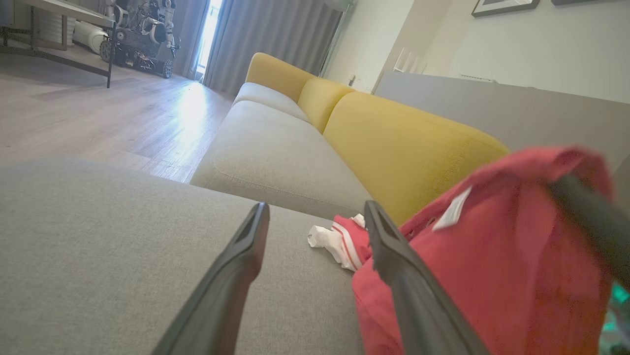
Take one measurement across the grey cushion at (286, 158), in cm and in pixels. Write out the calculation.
Actual size ≈ 51.0 cm
Edges: (213, 140), (355, 176)
Apparent size = √((355 - 213)² + (176 - 140)²) = 146 px
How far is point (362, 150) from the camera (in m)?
1.089
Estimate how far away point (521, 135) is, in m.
0.779
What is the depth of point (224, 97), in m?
3.048
